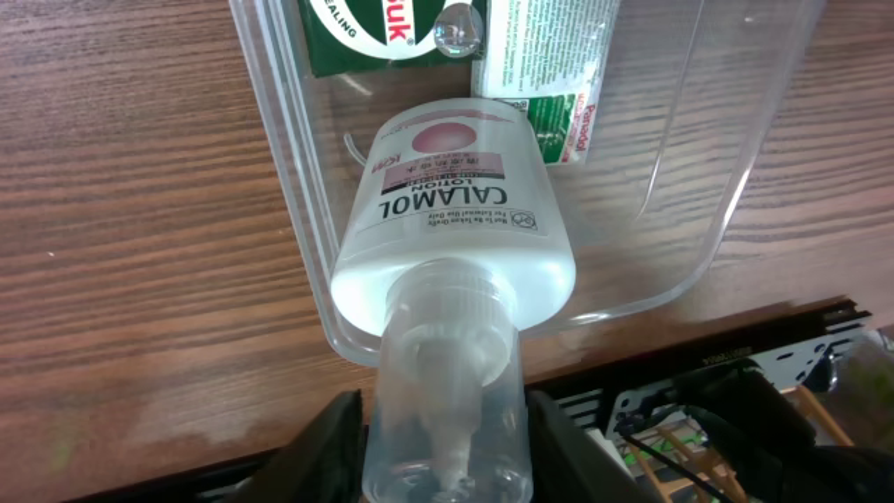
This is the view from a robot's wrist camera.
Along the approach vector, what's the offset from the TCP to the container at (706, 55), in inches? 6.7 in
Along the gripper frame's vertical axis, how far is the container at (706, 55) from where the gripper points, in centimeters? Up: 6.2 cm
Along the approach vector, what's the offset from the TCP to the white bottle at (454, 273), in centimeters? 1.8 cm
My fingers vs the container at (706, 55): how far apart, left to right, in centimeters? Right: 12.7 cm
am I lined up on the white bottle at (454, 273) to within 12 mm Nope
